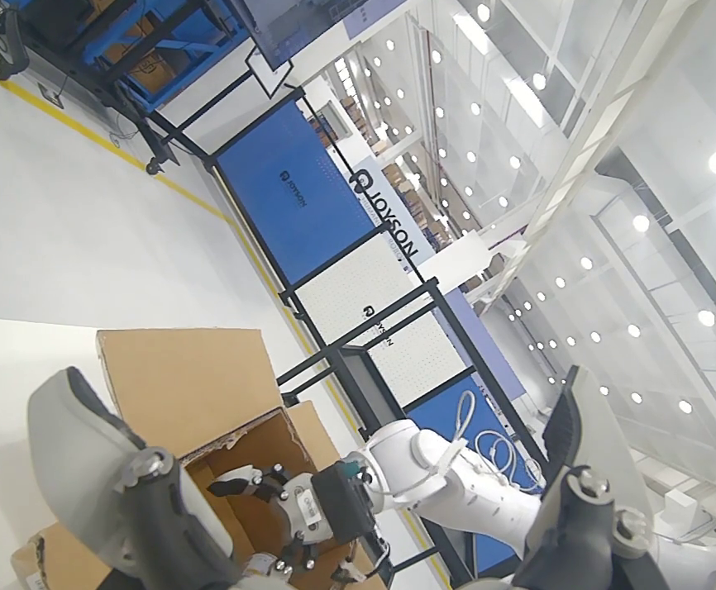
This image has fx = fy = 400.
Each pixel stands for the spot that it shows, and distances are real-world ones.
From the spot at x=247, y=344 to the spot at x=92, y=112 it is 2.66m.
Comparing the spot at x=684, y=212 and the spot at x=694, y=444, the more distant object is the spot at x=694, y=444.
From the viewpoint of this photo, the spot at x=92, y=112 is 2.48m away.
The z-distance from the camera to the spot at x=296, y=107 is 3.74m.
